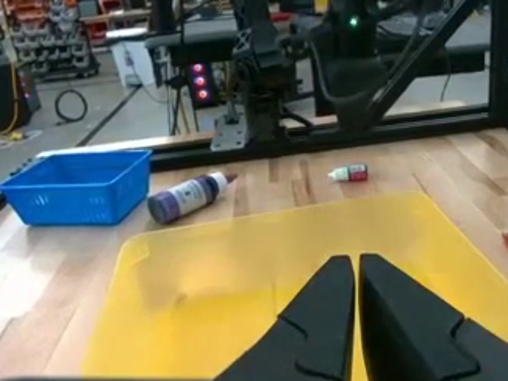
### How far to the side of the end effector does the yellow tray at (275,266) lie?
a) 4.4 cm to the left
b) 4.4 cm to the right
a

### Looking down the gripper's axis, how far ahead of the tips is the yellow tray at (275,266)?
a) 32.3 cm
b) 12.1 cm
c) 52.7 cm
d) 19.8 cm
a

